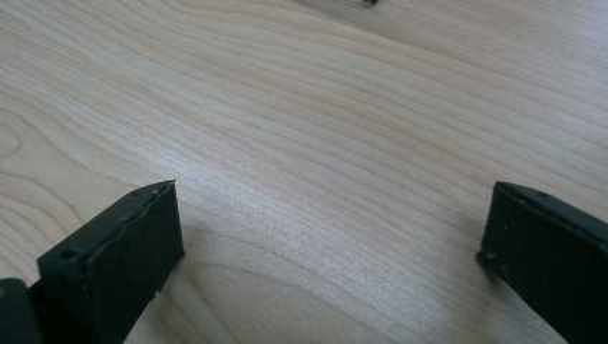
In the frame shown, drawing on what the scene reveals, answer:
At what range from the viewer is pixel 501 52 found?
0.435ft

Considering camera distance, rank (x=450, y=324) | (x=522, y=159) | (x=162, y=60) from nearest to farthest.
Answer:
1. (x=450, y=324)
2. (x=522, y=159)
3. (x=162, y=60)

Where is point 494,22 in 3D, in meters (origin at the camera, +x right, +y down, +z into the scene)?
(0.087, -0.068, 0.141)

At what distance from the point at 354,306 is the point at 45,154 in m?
0.12

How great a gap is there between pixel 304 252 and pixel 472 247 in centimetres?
5.2

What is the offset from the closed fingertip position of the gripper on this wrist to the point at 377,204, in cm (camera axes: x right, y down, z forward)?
(1.6, 0.4, -1.0)

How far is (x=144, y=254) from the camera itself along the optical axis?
67 mm

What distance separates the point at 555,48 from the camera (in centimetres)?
13.3

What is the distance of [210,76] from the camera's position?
0.13 meters

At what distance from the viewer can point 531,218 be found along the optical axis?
68mm

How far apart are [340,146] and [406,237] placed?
0.04 metres

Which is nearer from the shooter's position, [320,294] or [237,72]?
[320,294]

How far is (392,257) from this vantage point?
9.5cm

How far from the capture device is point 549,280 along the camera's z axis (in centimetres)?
6.5

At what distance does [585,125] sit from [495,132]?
0.115ft

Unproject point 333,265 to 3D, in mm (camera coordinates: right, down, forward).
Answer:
(9, 28, 94)

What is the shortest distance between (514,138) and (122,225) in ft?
0.42

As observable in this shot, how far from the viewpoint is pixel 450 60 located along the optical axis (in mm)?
131

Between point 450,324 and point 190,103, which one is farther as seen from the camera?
point 190,103

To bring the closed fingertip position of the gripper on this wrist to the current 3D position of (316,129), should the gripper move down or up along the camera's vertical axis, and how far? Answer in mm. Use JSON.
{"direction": "up", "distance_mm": 22}

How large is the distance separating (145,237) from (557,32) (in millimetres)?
179

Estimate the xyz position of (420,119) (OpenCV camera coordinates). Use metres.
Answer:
(0.044, -0.020, 0.118)

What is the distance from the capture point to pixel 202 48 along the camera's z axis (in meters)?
0.13

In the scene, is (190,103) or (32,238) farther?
(190,103)

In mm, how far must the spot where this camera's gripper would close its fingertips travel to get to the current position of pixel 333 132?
21

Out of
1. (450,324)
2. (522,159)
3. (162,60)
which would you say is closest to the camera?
(450,324)

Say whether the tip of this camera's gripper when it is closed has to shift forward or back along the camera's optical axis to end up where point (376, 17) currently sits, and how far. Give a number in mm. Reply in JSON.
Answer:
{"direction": "forward", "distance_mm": 29}
